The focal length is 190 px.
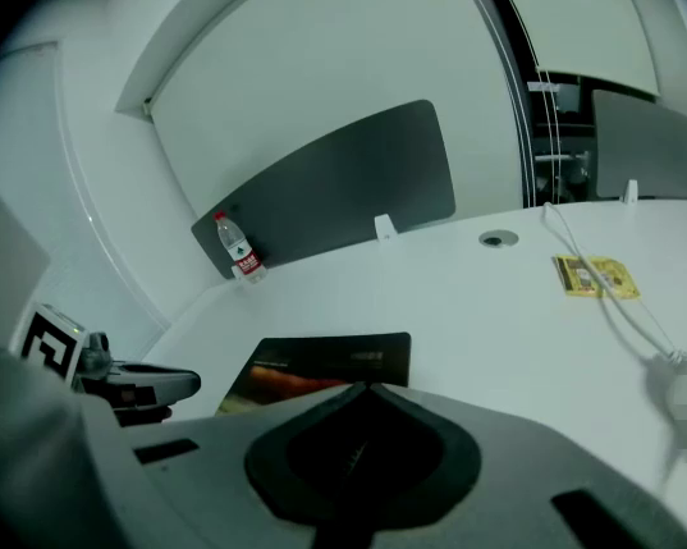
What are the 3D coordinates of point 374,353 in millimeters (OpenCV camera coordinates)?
(31, 83, 188)

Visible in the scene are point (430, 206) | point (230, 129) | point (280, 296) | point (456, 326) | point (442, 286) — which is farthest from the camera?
point (230, 129)

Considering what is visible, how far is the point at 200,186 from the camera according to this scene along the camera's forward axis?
718mm

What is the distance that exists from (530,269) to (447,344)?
0.520 feet

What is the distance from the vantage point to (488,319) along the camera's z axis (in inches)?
6.25

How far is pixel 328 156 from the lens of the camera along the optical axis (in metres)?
0.367

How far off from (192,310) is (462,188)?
1036 mm

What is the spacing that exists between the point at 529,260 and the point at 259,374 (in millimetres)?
397

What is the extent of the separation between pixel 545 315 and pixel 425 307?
0.132 meters

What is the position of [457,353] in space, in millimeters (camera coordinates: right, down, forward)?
(103, 72, 147)

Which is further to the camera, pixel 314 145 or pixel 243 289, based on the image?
pixel 243 289

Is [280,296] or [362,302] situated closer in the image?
[362,302]

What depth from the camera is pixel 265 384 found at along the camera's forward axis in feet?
0.689

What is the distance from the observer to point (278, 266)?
60.2 centimetres

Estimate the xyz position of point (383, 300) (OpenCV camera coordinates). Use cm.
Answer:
(5.5, 3.5, 25.9)

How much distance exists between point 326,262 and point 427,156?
311 millimetres

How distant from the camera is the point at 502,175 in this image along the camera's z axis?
0.404m

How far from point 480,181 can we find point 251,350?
0.676m

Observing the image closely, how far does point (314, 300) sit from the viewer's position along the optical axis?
1.114 feet

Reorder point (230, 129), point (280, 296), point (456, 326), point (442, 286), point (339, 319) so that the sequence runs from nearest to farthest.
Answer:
point (456, 326)
point (442, 286)
point (339, 319)
point (280, 296)
point (230, 129)

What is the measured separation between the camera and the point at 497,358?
0.124 m

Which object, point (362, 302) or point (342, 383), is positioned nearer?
point (342, 383)

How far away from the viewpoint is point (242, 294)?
1.736 ft
